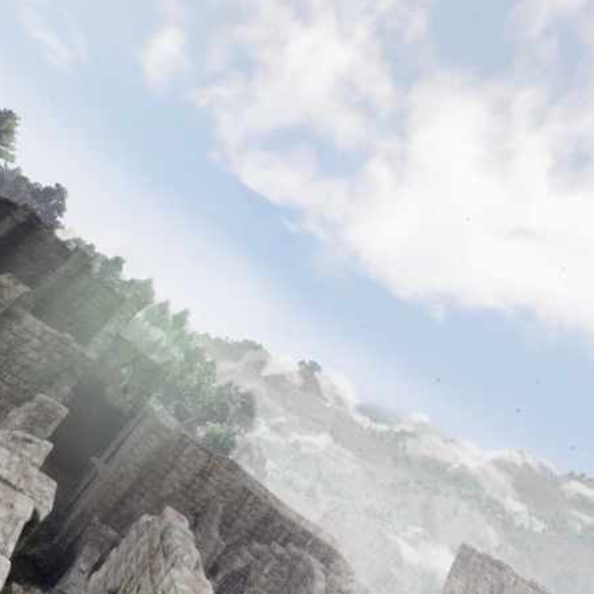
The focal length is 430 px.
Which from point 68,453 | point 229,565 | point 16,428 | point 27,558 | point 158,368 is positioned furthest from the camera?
point 158,368

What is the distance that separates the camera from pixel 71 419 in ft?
115

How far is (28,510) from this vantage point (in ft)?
20.9

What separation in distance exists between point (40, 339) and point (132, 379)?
23.0 meters

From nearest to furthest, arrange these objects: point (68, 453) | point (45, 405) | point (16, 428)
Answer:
point (16, 428), point (45, 405), point (68, 453)

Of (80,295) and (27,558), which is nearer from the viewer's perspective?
(27,558)

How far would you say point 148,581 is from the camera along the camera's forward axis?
1063 cm

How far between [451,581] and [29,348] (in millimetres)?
27625

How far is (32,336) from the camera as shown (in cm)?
2035

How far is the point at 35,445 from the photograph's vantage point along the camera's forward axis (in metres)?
12.1

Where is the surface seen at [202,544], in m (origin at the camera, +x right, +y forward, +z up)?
(-4.69, 21.45, -12.10)

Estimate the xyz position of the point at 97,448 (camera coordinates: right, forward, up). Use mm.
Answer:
(-16675, 35779, -12518)

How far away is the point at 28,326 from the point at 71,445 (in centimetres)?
1901

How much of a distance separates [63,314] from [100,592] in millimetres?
20656

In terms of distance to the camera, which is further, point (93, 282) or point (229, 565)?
point (93, 282)

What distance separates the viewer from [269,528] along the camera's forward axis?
87.1ft

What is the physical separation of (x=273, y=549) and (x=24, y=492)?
1946 centimetres

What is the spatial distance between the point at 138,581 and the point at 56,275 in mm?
23094

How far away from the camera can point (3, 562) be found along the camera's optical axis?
4.98m

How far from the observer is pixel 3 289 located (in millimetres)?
19673

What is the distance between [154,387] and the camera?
39.4 meters

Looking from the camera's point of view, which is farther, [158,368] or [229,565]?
[158,368]

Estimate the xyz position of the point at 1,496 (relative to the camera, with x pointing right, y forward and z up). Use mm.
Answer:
(-4252, 6184, -2847)
